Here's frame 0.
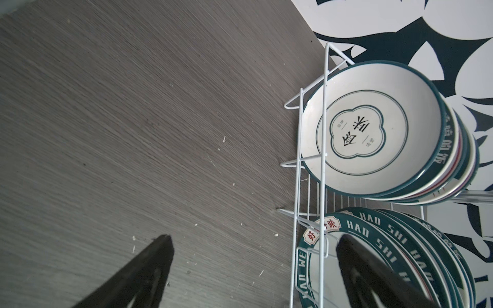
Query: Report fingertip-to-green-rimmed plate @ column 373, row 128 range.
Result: 30 centimetres
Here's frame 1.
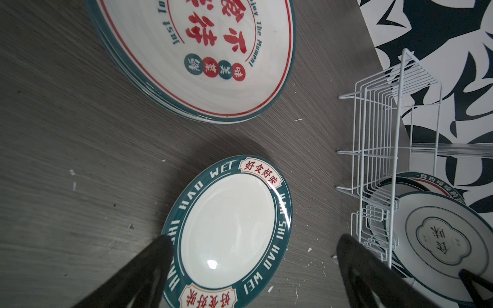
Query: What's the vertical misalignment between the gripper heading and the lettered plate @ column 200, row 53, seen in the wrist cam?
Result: up: 9 centimetres
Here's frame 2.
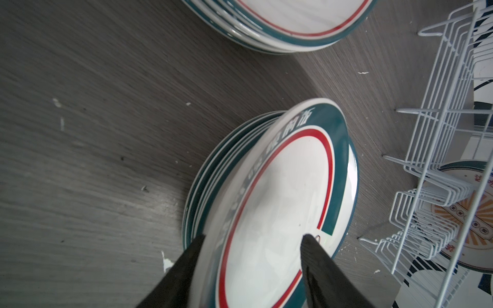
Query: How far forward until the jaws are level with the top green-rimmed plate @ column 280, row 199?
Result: 5 centimetres
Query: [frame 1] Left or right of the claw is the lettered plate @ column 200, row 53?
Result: left
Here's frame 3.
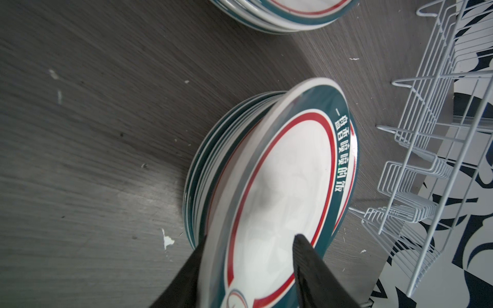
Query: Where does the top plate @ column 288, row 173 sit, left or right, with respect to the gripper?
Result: right
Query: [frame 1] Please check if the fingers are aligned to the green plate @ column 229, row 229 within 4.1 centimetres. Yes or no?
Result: no
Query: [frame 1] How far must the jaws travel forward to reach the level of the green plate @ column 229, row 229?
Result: 8 centimetres
